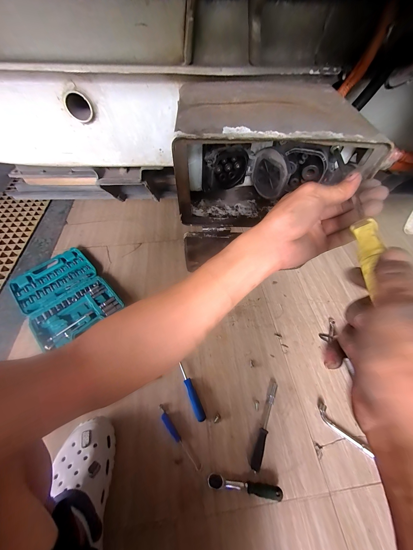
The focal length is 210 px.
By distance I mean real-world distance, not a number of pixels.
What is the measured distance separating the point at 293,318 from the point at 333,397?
0.738 ft

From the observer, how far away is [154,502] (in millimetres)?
423

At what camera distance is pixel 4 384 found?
0.549 ft

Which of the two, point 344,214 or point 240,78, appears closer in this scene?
point 344,214

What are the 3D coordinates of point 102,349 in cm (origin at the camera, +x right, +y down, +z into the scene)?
(-10.4, 7.4, 20.5)

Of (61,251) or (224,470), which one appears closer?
(224,470)

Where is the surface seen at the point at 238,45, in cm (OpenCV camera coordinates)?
(4.8, -34.1, 30.5)

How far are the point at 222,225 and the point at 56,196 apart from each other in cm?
57.7

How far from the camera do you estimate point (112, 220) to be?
94.8cm

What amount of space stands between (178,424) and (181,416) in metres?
0.02

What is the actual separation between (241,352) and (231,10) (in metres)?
0.68

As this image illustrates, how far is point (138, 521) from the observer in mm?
407

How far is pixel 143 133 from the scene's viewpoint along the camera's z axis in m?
0.38

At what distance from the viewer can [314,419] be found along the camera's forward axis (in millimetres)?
503

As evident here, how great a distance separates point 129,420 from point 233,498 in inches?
10.93

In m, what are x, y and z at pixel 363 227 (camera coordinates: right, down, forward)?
(0.147, -0.044, 0.193)

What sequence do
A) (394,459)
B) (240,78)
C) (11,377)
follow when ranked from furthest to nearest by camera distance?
(240,78), (11,377), (394,459)

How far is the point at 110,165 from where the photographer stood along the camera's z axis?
16.88 inches

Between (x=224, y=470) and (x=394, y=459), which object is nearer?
(x=394, y=459)

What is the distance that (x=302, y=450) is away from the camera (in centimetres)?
47.2

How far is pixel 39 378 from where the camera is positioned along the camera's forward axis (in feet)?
0.59

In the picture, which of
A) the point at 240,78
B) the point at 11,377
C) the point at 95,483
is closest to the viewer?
the point at 11,377

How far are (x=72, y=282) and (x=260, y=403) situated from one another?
69.9cm
